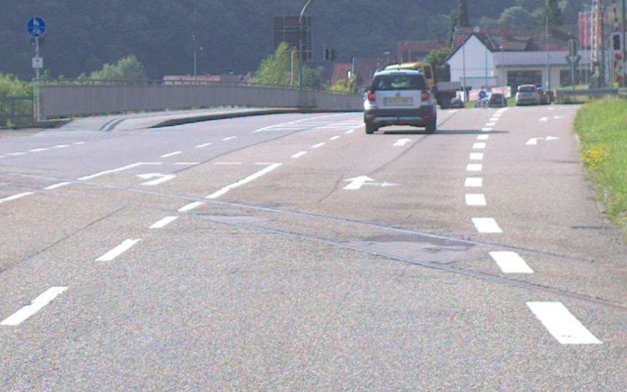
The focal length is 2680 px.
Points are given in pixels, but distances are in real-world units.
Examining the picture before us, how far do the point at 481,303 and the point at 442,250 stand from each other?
4.93m

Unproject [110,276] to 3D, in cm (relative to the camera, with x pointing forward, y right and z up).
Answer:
(1882, -143, -56)

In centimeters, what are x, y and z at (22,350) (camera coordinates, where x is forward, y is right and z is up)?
(1400, -152, -80)

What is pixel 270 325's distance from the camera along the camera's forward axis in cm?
1552

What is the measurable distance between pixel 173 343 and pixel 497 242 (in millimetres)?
8876

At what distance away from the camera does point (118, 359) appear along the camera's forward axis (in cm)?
1371

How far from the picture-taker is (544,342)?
14873mm

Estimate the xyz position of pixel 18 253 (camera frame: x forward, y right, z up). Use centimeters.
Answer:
(2108, -232, -45)

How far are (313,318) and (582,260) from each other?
523cm

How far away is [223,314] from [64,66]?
61.2m

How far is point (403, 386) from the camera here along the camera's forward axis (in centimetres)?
1265

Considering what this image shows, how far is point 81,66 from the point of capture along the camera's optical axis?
7864cm

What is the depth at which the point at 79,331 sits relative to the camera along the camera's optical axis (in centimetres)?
1510

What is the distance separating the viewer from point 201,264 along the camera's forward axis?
2009 centimetres

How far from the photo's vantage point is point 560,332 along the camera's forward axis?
15.4 m

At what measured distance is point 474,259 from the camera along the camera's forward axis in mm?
21168

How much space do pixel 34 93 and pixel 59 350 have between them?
62.3 meters

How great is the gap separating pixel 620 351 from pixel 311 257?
22.5ft
